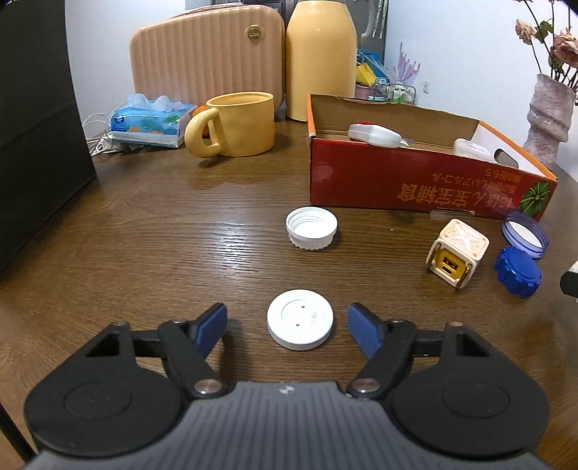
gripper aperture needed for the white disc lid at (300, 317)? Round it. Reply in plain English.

Somewhere near 4 centimeters.

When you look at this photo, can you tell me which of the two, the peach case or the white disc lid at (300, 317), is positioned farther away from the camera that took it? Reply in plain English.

That's the peach case.

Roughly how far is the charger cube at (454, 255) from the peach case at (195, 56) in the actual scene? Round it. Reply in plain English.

Straight line: 50 centimeters.

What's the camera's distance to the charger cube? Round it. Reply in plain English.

Estimated at 17 centimeters.

